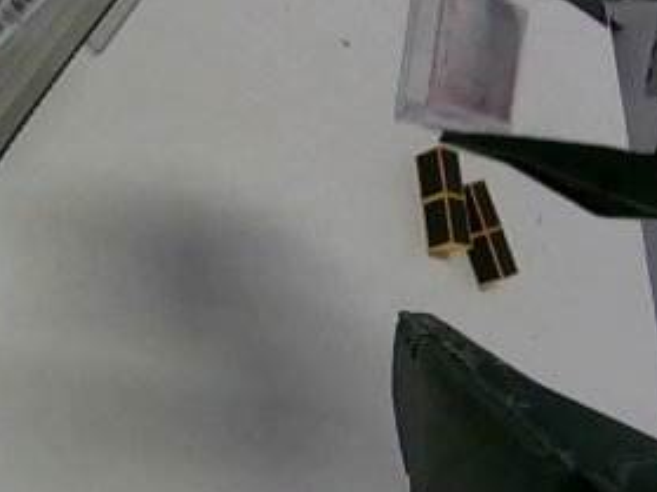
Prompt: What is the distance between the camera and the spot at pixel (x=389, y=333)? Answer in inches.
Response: Approximately 24.2in

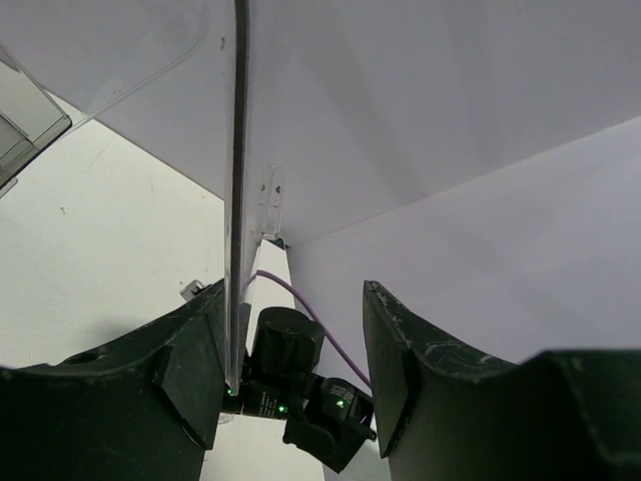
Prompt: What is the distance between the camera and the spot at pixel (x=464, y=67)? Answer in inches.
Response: Approximately 24.7in

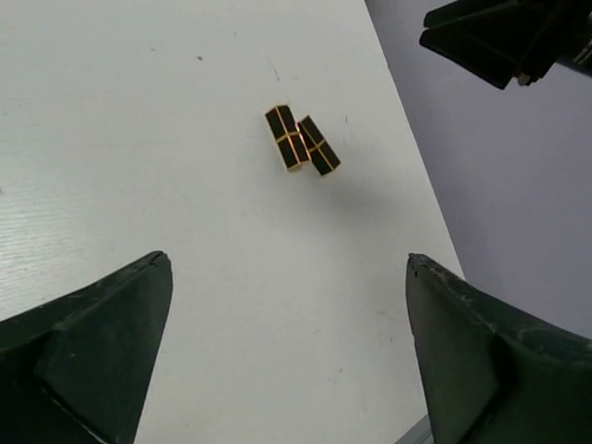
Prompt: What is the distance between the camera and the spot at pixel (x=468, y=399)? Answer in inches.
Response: Approximately 3.6in

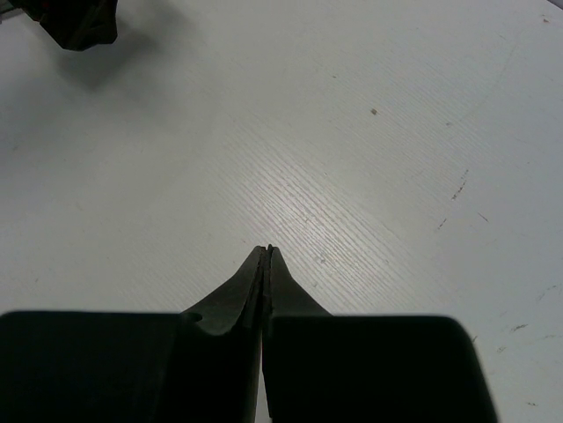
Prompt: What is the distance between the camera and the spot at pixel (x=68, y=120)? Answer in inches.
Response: Approximately 14.3in

